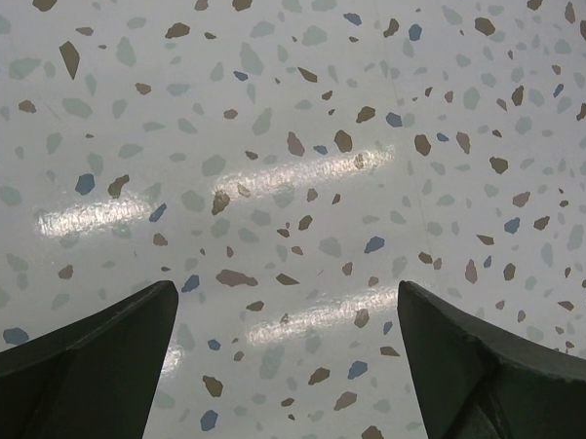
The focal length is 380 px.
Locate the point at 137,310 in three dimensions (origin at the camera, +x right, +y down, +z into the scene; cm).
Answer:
(-4.6, 2.7, 11.4)

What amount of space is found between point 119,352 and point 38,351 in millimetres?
23

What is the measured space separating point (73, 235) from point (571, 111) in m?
0.446

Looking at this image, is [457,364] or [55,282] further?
[55,282]

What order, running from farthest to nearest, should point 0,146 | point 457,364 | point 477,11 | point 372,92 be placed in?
point 477,11, point 372,92, point 0,146, point 457,364

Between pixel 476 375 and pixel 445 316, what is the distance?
0.022 meters

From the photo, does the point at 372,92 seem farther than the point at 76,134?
Yes

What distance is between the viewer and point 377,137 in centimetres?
31.6

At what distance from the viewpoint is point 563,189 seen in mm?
347

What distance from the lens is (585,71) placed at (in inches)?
14.08

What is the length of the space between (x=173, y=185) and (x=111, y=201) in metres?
0.044

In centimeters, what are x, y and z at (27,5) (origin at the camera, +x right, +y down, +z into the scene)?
(-18.6, -15.1, 27.5)

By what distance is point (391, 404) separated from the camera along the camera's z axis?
1.010 ft

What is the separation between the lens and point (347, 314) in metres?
0.305

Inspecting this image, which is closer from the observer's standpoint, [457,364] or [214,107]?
[457,364]

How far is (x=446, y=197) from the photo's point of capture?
32.5cm

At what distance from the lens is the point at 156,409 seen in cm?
27.6

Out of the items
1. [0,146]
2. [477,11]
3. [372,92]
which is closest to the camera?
[0,146]

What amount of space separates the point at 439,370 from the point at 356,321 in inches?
8.24

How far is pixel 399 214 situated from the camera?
0.317 meters

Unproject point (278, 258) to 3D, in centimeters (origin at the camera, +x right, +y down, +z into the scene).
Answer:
(-1.1, 3.0, 29.7)

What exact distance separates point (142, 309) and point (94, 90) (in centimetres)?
22.5

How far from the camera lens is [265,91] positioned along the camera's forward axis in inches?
11.87
